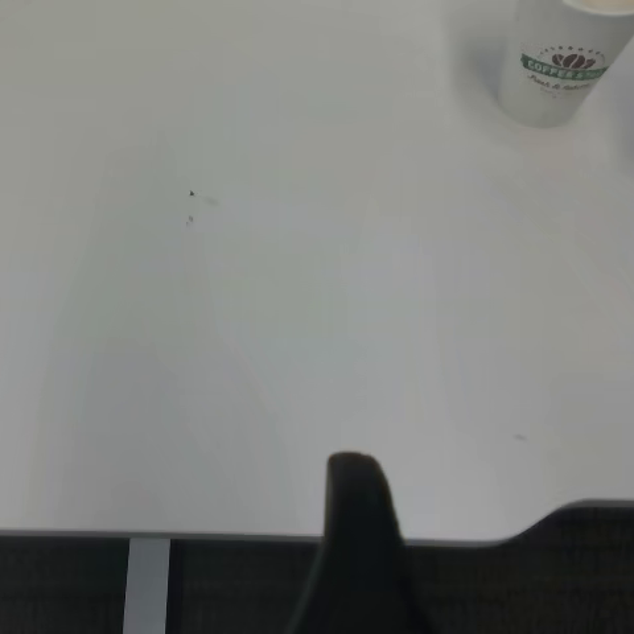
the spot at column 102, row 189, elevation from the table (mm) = 0
